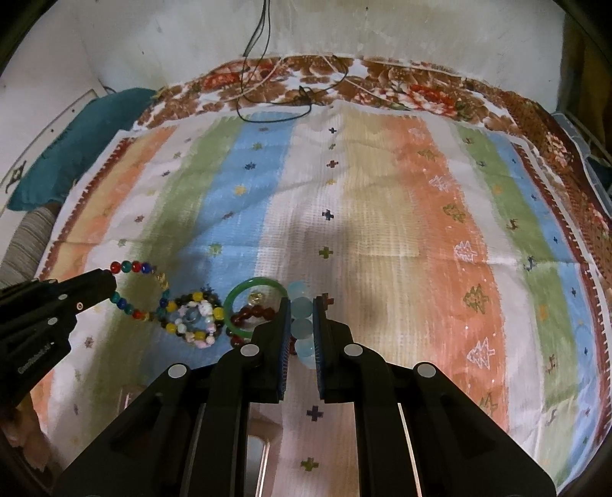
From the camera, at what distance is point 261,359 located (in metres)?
0.074

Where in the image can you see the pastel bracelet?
(197, 323)

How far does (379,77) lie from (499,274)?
0.616 metres

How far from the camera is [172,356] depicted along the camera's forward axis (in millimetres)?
215

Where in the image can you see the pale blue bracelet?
(302, 310)

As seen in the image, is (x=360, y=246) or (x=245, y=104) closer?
(x=360, y=246)

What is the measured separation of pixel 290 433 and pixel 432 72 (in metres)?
0.952

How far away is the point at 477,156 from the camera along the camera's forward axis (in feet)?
1.238

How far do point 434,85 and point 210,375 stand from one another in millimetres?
810

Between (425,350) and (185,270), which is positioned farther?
(185,270)

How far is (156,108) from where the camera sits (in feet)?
1.956

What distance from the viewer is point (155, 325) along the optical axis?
234 mm

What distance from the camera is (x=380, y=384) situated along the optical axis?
0.061 m

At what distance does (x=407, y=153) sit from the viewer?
0.377 m

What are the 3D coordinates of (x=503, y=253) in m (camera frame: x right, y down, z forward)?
(0.291, 0.005, 0.254)

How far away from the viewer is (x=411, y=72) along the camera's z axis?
0.522 meters

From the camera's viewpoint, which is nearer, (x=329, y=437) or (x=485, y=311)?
(x=329, y=437)

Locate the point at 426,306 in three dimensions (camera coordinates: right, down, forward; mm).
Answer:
(132, 62, 227)

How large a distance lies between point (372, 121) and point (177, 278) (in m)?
0.471
